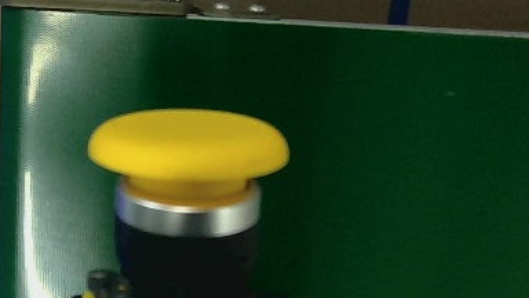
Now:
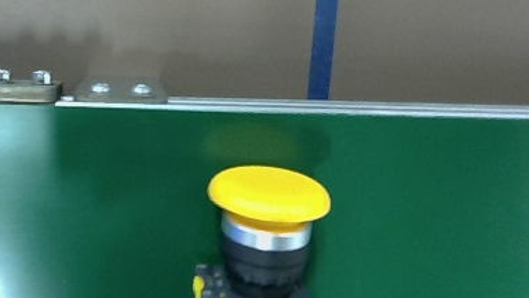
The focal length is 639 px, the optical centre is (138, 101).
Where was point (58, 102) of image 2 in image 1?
[188, 16]
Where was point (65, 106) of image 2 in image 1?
[195, 19]
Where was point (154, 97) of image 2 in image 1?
[269, 14]
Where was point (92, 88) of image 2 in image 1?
[215, 6]
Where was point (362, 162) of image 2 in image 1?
[445, 76]
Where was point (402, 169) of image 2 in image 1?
[479, 83]
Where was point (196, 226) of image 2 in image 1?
[298, 127]
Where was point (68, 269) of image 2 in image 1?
hidden
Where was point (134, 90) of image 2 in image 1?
[250, 8]
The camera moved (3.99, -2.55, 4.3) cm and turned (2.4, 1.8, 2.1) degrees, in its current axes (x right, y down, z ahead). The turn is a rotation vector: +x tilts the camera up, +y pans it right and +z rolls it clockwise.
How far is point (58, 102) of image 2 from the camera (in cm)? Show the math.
Match in image 1: (188, 16)
Lens distortion: small
Without the rotation = (188, 16) rotated by (-2.4, -1.8, -2.1) degrees = (165, 42)
Disparity in x = 165 - 58 = 107 px
Pixels from centre = 165 - 138 = 27 px
Depth = (focal length * move right - pixels from centre * move ahead) / disparity = (639 * 3.99 - 27 * 4.3) / 107 = (2549.61 - 116.1) / 107 = 2433.51 / 107 = 22.7 cm
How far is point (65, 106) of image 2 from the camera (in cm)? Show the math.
Match in image 1: (195, 19)
Lens distortion: small
Without the rotation = (195, 19) rotated by (-2.4, -1.8, -2.1) degrees = (172, 45)
Disparity in x = 172 - 65 = 107 px
Pixels from centre = 172 - 138 = 34 px
Depth = (focal length * move right - pixels from centre * move ahead) / disparity = (639 * 3.99 - 34 * 4.3) / 107 = (2549.61 - 146.2) / 107 = 2403.41 / 107 = 22.5 cm
